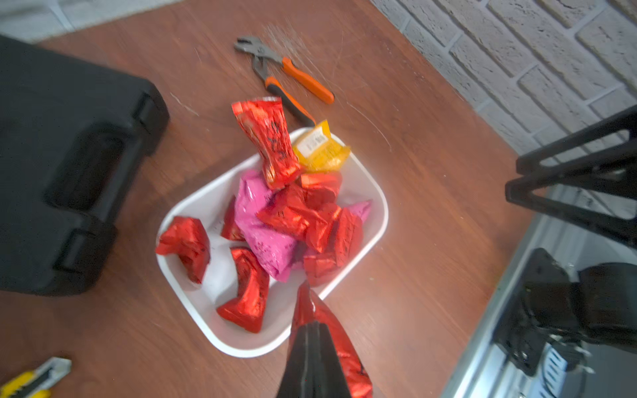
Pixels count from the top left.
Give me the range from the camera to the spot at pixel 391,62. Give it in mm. 478 mm.
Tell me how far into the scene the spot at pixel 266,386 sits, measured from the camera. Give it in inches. 10.0 in.
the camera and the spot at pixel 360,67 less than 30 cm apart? No.
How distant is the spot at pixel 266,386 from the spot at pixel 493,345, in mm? 332 mm.
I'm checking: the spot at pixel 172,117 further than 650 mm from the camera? No.
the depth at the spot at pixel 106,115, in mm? 242 mm.
